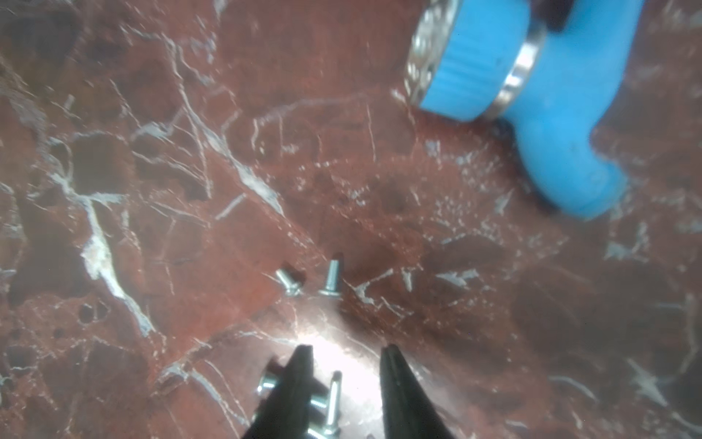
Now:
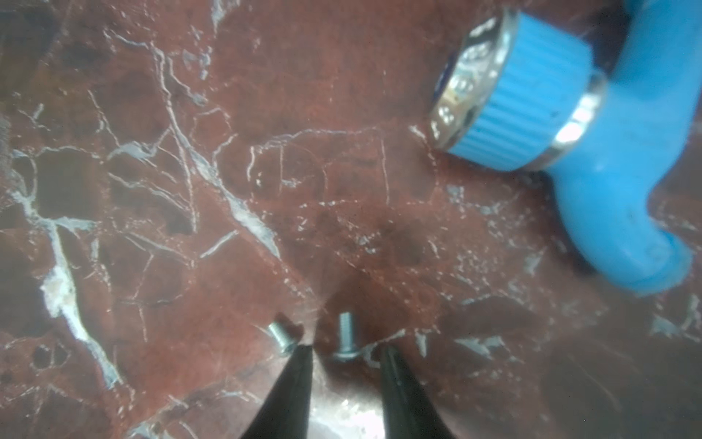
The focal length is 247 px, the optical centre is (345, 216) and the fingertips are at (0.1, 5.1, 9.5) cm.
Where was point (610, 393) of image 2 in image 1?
[570, 311]
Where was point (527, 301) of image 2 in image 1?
[498, 237]
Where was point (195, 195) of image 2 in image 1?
[207, 165]
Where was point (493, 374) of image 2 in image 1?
[469, 302]
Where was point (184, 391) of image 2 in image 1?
[207, 334]
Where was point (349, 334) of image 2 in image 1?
[335, 274]
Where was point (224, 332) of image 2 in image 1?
[239, 282]
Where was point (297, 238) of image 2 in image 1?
[298, 196]
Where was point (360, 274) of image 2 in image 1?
[353, 224]
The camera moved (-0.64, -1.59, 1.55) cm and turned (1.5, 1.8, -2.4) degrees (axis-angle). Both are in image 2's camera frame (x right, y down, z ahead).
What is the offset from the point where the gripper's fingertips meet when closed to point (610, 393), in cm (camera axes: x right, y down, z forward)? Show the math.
Match in image 1: (570, 311)
Lens distortion: small
With the camera's turn undone = (570, 311) rotated by (-1.5, -1.8, 2.4) degrees = (554, 325)
Parallax in y = 325 - 393 = -68 px
Pixels from centre = 325 - 216 = 109 px
Depth = (focal length * move down - pixels from centre * move ahead) / parallax = (247 * (-1.59) - 109 * 1.55) / (-68) = (-392.73 - 168.95) / (-68) = -561.68 / (-68) = 8.3 cm
Right of the camera ~ 8.9 cm
Down from the camera ~ 5.6 cm
From the fingertips = (right, down, depth) - fingertips = (8.9, 5.6, 8.3) - (0.1, 5.1, 9.5) = (8.8, 0.5, -1.2) cm
Between the fingers? no
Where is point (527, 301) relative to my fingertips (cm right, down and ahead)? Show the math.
Match in image 1: (498, 237)
Lens distortion: small
With the camera's turn undone = (498, 237) rotated by (-1.5, -1.8, 2.4) degrees = (487, 249)
Parallax in y = 249 - 301 = -52 px
Pixels from centre = 249 - 216 = 33 px
Depth = (focal length * move down - pixels from centre * move ahead) / parallax = (247 * (-1.59) - 33 * 1.55) / (-52) = (-392.73 - 51.15) / (-52) = -443.88 / (-52) = 8.5 cm
Right of the camera ~ 6.3 cm
Down from the camera ~ 2.7 cm
From the fingertips = (right, down, depth) - fingertips = (6.3, 2.7, 8.5) - (0.1, 5.1, 9.5) = (6.2, -2.4, -1.0) cm
Between the fingers? no
